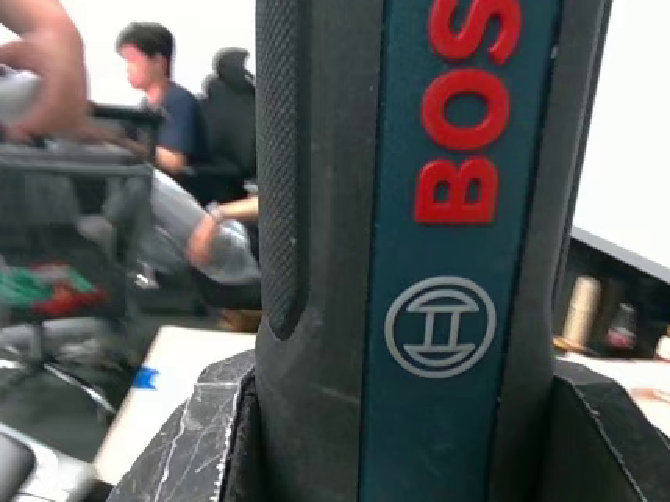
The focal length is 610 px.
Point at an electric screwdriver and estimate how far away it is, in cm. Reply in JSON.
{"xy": [424, 99], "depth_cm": 5.7}
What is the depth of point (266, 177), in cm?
6.5
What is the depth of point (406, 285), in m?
0.06
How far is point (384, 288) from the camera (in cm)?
6.2
